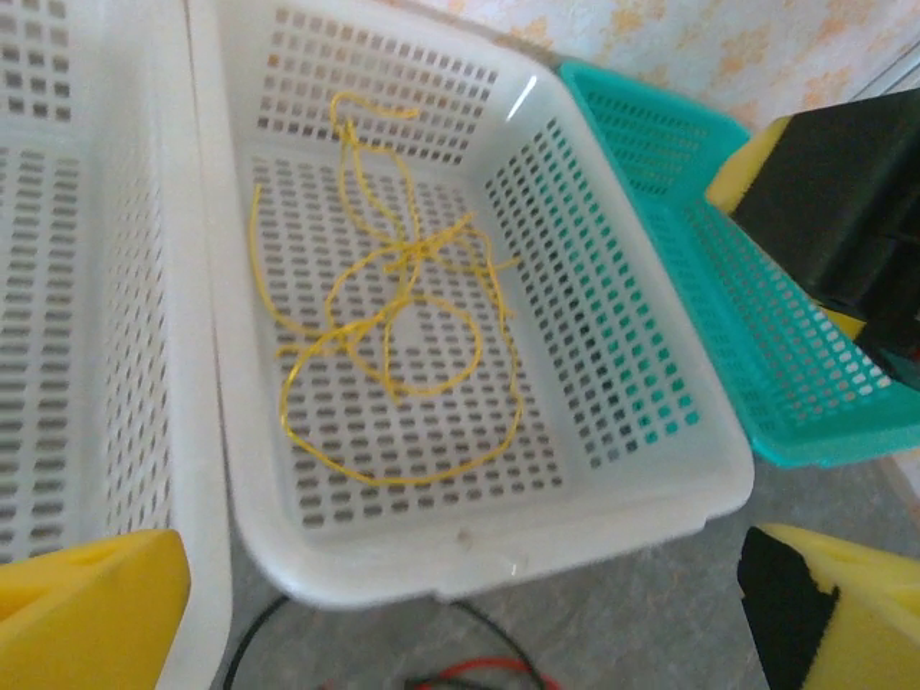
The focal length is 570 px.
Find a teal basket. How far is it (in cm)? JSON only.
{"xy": [812, 403], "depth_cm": 50.1}
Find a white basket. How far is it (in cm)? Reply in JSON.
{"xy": [630, 452], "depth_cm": 34.6}
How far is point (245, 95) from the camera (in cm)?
35.9
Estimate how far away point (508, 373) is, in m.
0.39
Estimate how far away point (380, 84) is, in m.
0.39
